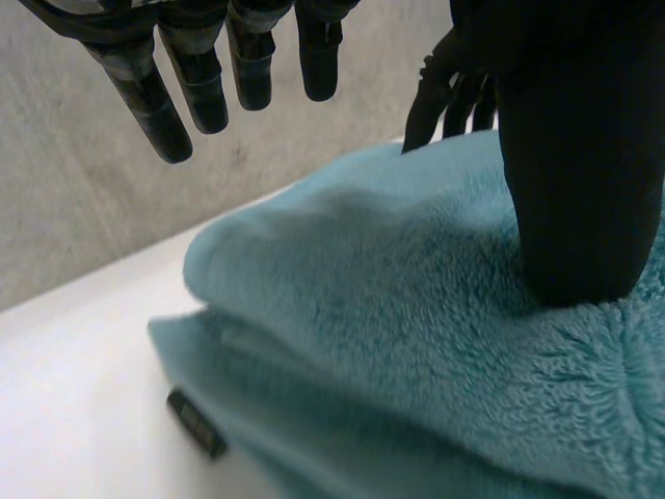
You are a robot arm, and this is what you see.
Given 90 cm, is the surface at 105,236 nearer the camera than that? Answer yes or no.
yes
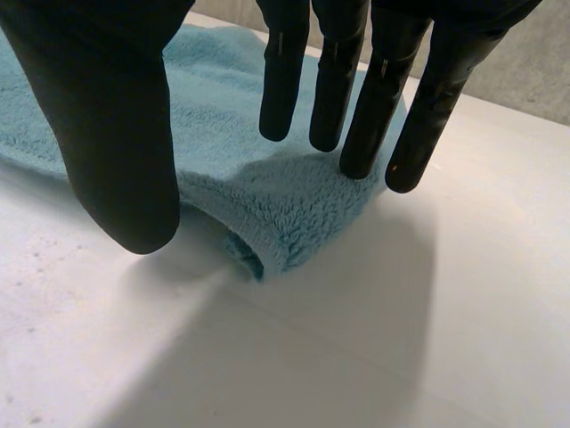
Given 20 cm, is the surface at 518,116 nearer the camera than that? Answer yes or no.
no
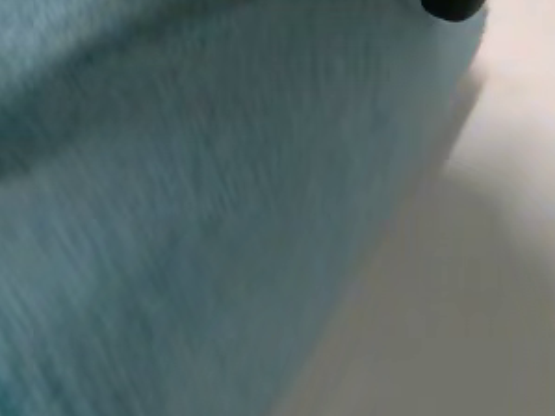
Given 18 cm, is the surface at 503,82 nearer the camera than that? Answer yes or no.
no
